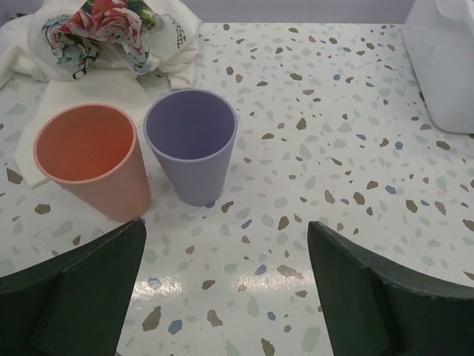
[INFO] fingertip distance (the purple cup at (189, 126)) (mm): 199
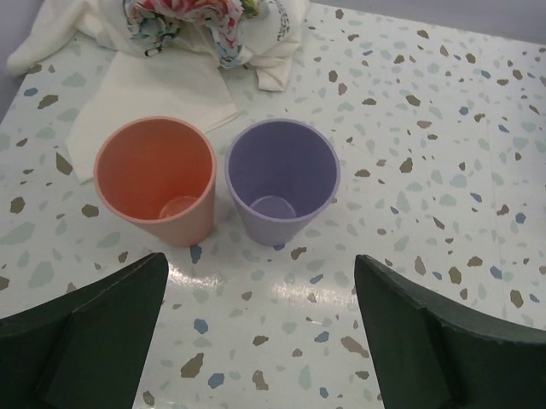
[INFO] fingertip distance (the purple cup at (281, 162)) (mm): 173
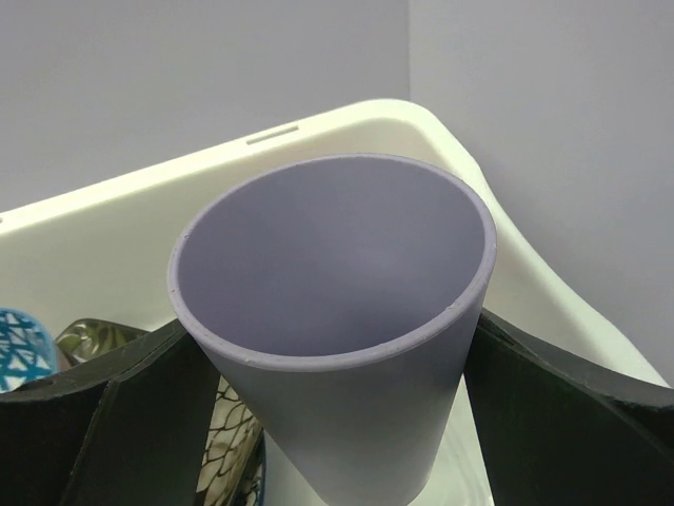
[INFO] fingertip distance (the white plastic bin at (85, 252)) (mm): 231
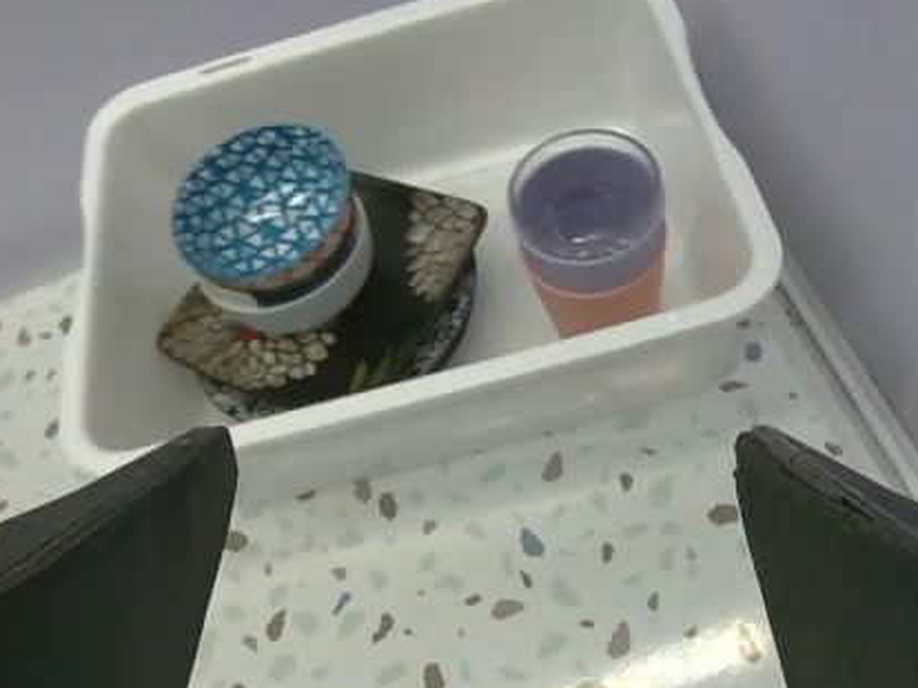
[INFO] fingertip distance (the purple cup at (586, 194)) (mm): 367
